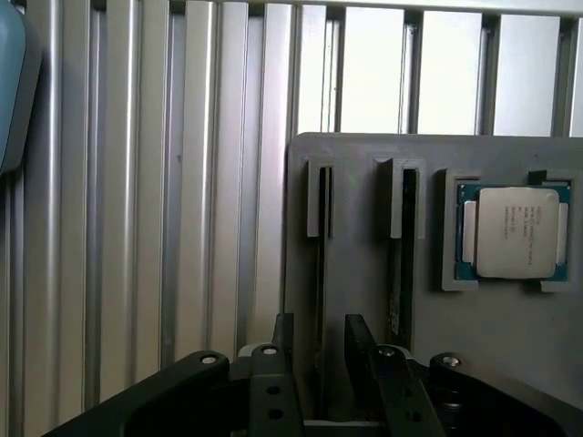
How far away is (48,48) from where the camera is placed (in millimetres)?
182

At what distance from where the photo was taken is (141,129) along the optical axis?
0.185 meters

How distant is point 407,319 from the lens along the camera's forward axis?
0.157 metres

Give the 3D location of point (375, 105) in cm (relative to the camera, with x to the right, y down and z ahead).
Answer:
(4.4, -6.0, 18.3)

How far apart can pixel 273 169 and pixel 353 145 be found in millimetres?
42

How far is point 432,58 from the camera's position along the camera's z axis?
0.599ft

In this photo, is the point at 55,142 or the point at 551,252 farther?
the point at 55,142

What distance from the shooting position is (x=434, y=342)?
0.180 m

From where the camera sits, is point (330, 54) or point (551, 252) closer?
point (551, 252)

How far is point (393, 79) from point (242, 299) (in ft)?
0.453

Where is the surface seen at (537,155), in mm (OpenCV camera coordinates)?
(123, -34, 177)

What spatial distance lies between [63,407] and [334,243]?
0.552 ft

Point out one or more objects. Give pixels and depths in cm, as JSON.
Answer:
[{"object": "grey tray", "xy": [360, 259], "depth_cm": 17.9}]

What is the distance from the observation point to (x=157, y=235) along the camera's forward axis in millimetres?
187

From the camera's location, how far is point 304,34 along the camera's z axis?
183mm

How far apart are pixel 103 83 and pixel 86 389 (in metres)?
0.162

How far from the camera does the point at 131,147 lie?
18.5cm
